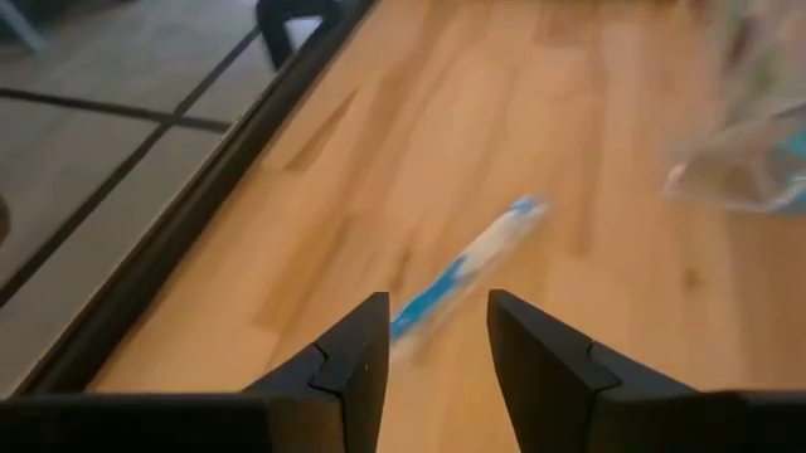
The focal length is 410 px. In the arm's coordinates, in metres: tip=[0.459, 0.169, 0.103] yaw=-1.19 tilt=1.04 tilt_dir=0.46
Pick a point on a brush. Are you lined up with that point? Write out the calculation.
Brush: pixel (466, 267)
Going straight down, the gripper lands at: (462, 414)
Offset right in the picture ≈ 0.010 m
Offset up in the picture ≈ 0.076 m
Picture right, in the arm's axes = (cos(yaw), sin(yaw)) = (cos(-1.19), sin(-1.19)) = (0.372, -0.928)
Picture up, in the arm's axes = (-sin(yaw), cos(yaw)) = (0.928, 0.372)
Move = offset right * picture right + offset up * picture up = 0.010 * (0.372, -0.928) + 0.076 * (0.928, 0.372) = (0.074, 0.019) m
Target = tip + move = (0.459, 0.169) + (0.074, 0.019) = (0.533, 0.188) m
Length of the move = sqrt(0.074^2 + 0.019^2) = 0.076 m
Lined up (within 0.02 m)? 0.076 >= 0.02, so no
